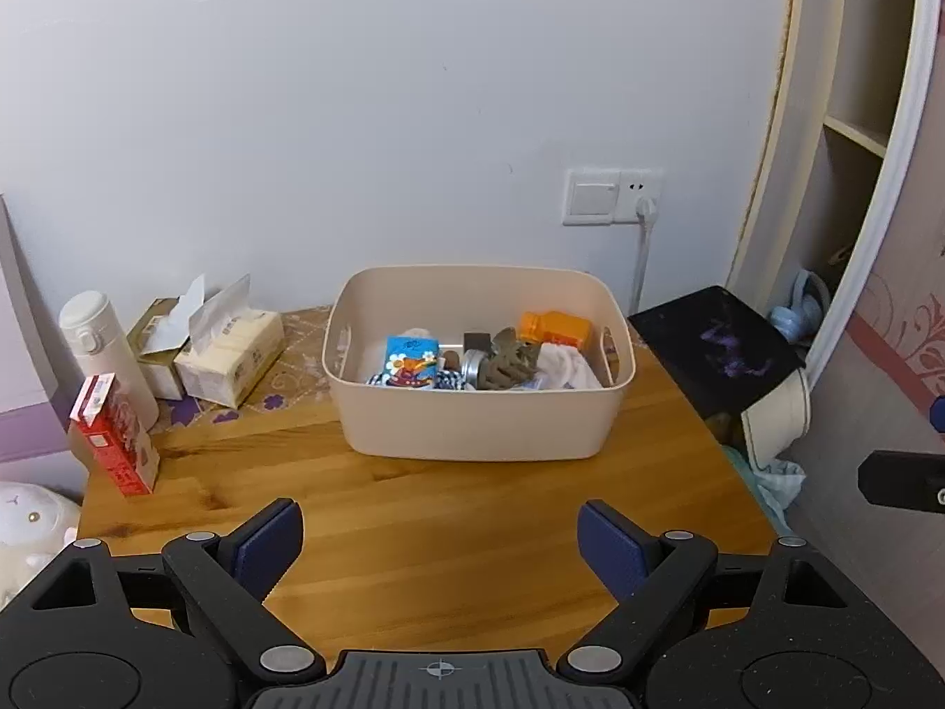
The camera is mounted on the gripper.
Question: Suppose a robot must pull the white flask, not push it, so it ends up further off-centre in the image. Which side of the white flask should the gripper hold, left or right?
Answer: Left

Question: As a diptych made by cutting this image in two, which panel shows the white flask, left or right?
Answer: Left

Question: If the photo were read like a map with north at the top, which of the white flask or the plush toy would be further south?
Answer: The plush toy

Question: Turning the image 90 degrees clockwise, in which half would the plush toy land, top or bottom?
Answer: Top

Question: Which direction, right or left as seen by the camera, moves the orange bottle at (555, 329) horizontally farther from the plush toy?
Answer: Right

